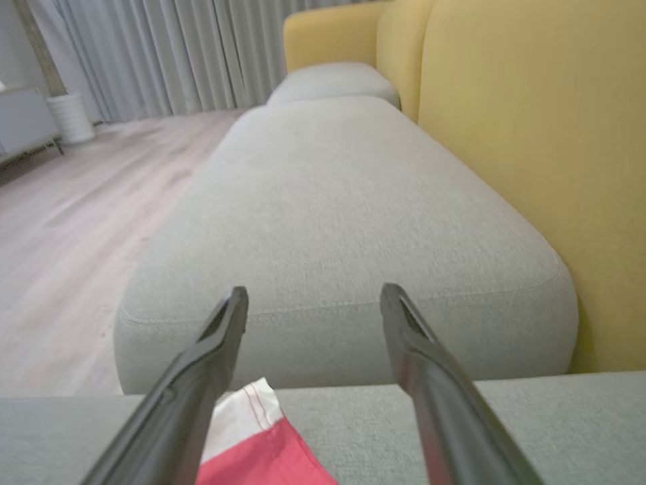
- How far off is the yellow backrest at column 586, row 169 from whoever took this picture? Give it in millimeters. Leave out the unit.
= 396
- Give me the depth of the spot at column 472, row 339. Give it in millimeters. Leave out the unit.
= 347
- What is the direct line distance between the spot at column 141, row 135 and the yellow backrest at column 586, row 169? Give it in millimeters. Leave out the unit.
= 2996
